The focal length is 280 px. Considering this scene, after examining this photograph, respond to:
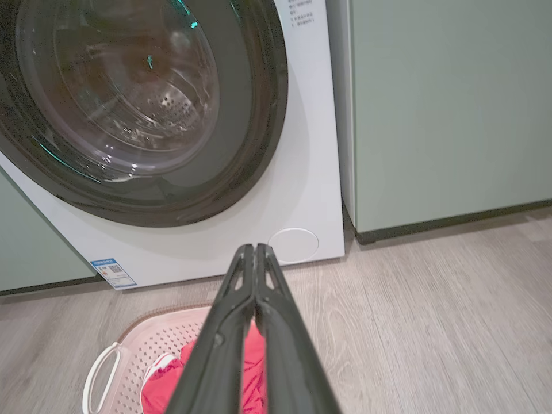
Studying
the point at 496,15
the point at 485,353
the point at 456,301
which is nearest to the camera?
the point at 496,15

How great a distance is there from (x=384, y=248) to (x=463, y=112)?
0.34 m

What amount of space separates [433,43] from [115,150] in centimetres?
54.8

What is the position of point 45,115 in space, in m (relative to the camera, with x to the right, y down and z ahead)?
(-0.385, -0.154, 0.434)

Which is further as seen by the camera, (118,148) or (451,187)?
(451,187)

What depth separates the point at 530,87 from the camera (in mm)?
475

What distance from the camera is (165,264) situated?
0.67 meters

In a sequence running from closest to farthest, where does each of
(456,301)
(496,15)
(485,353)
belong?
(496,15), (485,353), (456,301)

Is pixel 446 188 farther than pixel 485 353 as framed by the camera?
Yes

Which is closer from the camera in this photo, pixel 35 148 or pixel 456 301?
pixel 35 148

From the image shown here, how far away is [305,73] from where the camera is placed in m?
0.42

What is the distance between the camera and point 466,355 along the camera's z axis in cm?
49.9

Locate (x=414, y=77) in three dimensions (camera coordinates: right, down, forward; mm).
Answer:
(213, -199, 449)

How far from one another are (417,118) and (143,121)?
0.47 meters

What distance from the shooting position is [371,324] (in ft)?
1.88

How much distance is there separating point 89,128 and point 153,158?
0.12m

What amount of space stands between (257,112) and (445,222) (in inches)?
19.41

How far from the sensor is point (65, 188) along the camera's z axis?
49.0 centimetres

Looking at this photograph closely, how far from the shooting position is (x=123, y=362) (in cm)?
45.2

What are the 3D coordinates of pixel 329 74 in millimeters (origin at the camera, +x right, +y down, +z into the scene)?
(79, -197, 426)

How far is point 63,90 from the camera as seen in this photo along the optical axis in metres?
0.43

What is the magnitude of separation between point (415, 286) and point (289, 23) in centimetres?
55.2

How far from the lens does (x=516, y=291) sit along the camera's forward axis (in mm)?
569
